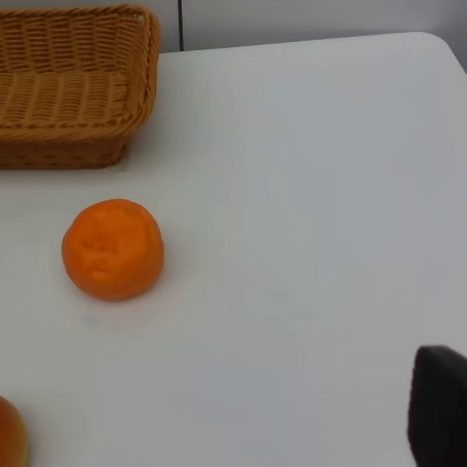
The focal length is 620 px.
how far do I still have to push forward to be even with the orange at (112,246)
Roughly 0.284m.
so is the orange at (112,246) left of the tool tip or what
Yes.
